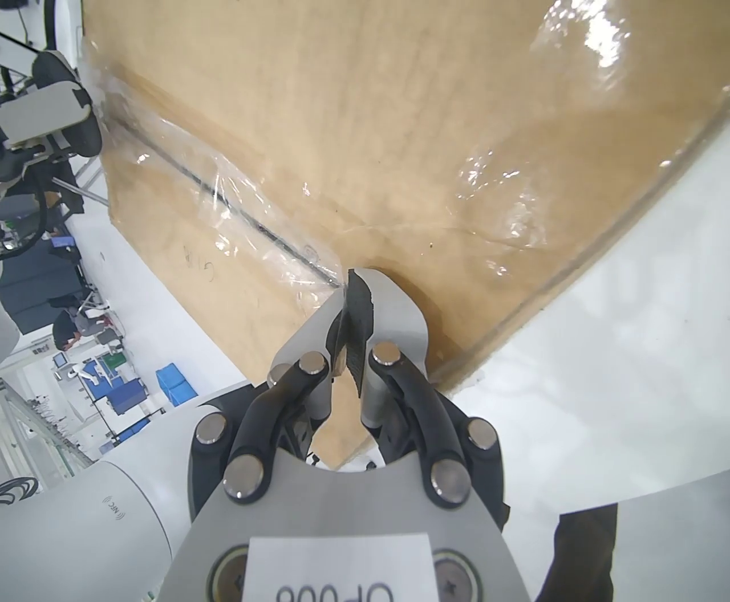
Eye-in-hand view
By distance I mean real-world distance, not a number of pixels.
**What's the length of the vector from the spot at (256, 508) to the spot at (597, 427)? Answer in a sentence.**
From the spot at (256, 508) to the spot at (597, 427) it is 28.5 cm.

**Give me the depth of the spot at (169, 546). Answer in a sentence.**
The distance from the camera to the spot at (169, 546) is 37.2 cm.

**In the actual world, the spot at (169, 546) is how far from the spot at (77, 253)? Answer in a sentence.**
The spot at (169, 546) and the spot at (77, 253) sit about 471.9 cm from each other.

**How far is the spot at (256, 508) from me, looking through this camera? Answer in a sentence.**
The spot at (256, 508) appears at a camera distance of 5.0 cm.

